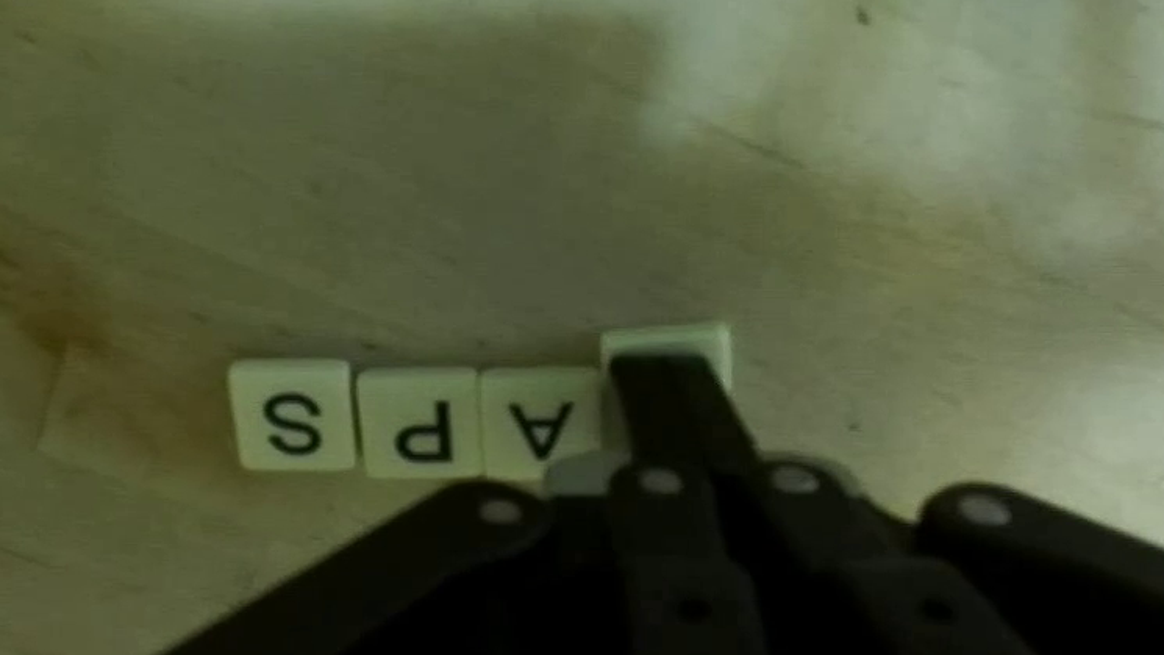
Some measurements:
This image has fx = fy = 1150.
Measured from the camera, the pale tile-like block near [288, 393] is 17.6cm away.
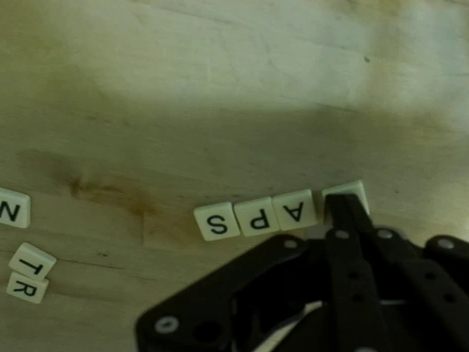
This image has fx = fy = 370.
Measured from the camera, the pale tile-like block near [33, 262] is 19.4cm away.
